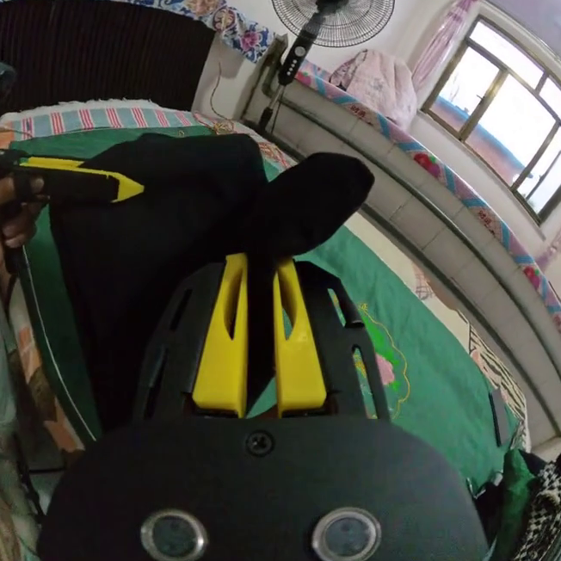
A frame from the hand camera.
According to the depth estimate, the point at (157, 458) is 4.2 cm from the camera.
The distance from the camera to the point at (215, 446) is 4.6 cm.
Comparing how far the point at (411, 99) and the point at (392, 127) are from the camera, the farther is the point at (411, 99).
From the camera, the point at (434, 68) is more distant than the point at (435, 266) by 41.0 cm.
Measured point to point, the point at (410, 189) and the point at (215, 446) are 144.7 cm apart.
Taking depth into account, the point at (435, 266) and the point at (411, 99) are 176.3 cm apart.
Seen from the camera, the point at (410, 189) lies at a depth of 117.3 cm.
